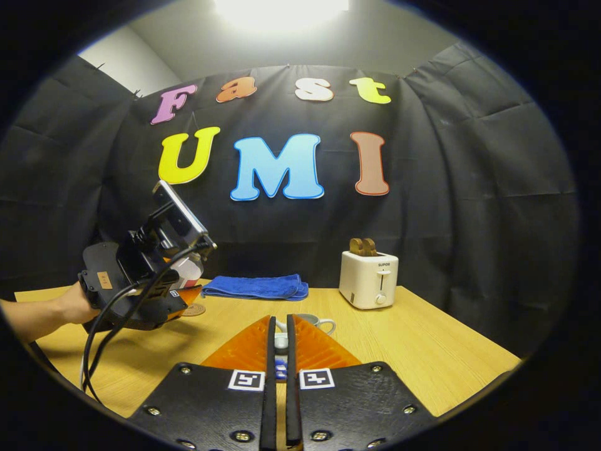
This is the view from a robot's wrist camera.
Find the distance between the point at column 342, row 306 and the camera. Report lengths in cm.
Roughly 53.2 cm.

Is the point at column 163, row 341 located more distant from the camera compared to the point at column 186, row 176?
No.

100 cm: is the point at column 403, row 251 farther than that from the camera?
No.

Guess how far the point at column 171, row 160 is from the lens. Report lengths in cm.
Roughly 70.4 cm.

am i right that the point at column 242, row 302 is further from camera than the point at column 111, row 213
No.

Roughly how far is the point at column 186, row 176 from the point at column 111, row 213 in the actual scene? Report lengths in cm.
Roughly 44.7 cm.

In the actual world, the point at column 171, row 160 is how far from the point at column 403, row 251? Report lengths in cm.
Roughly 106.9 cm.

